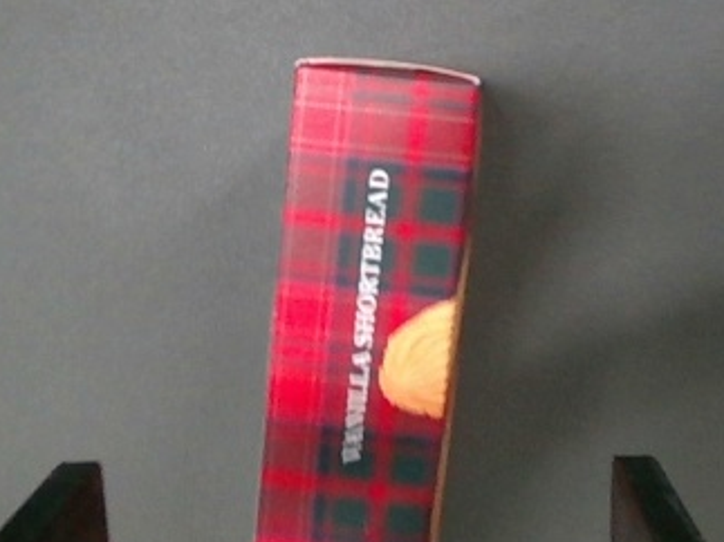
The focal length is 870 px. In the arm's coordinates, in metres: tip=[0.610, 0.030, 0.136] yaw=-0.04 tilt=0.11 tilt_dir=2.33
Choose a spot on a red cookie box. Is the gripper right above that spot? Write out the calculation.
Red cookie box: at (368, 366)
Where the gripper would land: (374, 404)
Error right in the picture ~ 0.000 m
Error up in the picture ~ 0.009 m
Picture right, in the arm's axes = (cos(yaw), sin(yaw)) = (cos(-0.04), sin(-0.04)) = (0.999, -0.040)
Picture up, in the arm's axes = (-sin(yaw), cos(yaw)) = (0.040, 0.999)
Move = error right * picture right + error up * picture up = 0.000 * (0.999, -0.040) + 0.009 * (0.040, 0.999) = (0.000, 0.009) m
Goal = tip + move = (0.610, 0.030) + (0.000, 0.009) = (0.610, 0.039) m
Distance to move = sqrt(0.000**2 + 0.009**2) = 0.009 m
Lined up (within 0.02 m)? 0.009 < 0.02, so yes
